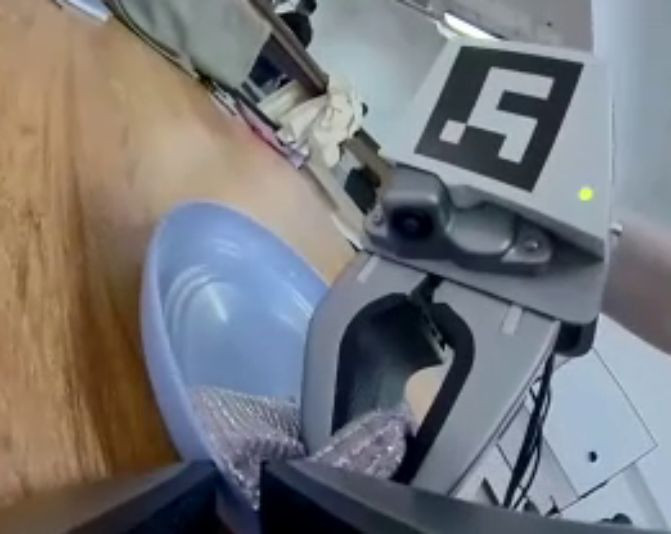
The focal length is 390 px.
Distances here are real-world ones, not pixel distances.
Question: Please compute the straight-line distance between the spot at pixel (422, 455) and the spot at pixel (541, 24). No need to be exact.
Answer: Estimated: 435 cm.

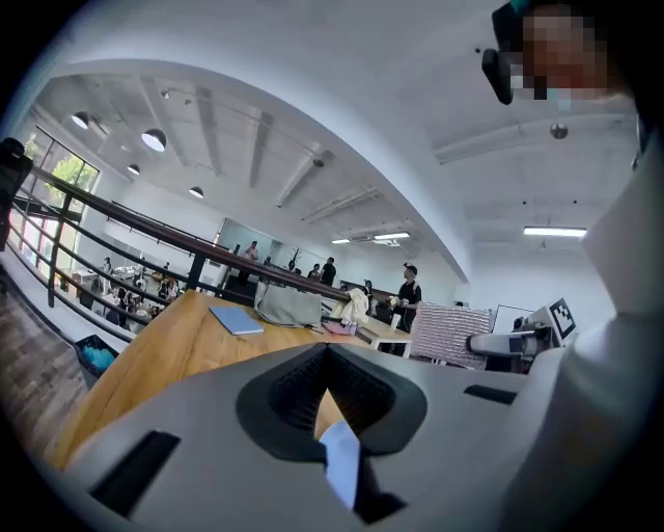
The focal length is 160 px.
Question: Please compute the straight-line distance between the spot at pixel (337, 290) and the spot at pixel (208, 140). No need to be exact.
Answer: Estimated: 459 cm.

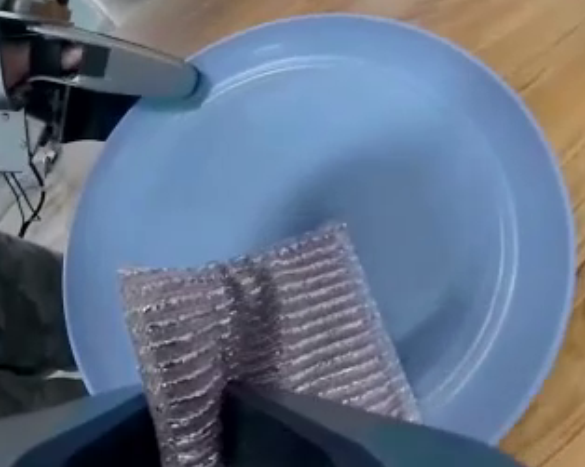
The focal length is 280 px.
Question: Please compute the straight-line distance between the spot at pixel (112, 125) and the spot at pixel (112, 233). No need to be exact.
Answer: Estimated: 9 cm.

